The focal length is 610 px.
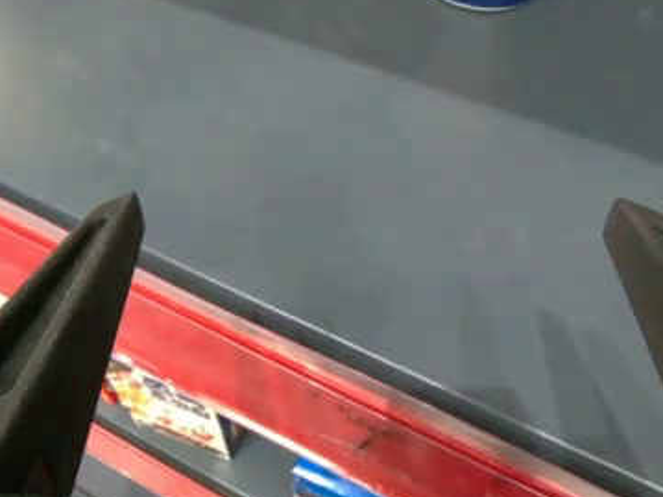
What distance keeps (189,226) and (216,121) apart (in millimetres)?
65

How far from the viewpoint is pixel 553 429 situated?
0.213 m

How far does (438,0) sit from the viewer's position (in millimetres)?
359

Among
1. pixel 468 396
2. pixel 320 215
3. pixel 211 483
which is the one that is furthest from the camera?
pixel 211 483

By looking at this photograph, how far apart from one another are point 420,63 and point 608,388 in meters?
0.191

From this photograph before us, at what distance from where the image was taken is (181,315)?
9.46 inches

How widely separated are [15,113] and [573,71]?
0.291m

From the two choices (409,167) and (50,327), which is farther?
(409,167)

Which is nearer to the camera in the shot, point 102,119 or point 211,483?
point 102,119

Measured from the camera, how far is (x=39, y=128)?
28.4 centimetres

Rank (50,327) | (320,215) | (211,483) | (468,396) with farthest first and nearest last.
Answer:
1. (211,483)
2. (320,215)
3. (468,396)
4. (50,327)

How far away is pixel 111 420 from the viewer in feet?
2.006

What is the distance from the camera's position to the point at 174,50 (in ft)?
1.060

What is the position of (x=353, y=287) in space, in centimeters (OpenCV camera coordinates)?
(0.9, 1.6, 24.3)

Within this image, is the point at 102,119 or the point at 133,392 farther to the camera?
the point at 133,392

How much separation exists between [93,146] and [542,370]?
0.218m

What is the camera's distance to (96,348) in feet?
0.325

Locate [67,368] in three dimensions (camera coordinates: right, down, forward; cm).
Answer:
(-3.8, 1.7, 8.7)

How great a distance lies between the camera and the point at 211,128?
28.9 cm

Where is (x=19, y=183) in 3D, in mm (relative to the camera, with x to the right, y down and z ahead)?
(-137, -28, 264)

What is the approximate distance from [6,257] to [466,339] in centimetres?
20.5

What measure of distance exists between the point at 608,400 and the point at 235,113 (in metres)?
0.207

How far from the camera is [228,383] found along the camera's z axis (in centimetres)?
24.0
